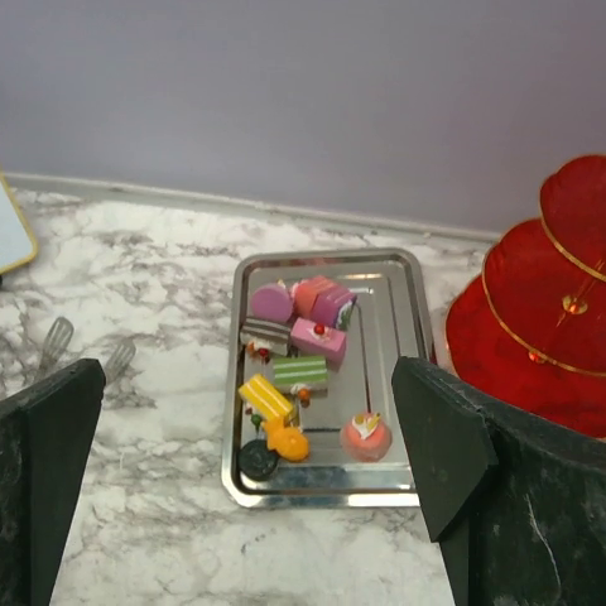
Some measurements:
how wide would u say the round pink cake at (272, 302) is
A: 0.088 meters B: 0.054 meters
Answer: B
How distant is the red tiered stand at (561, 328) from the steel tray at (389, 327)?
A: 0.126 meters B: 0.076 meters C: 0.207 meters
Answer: C
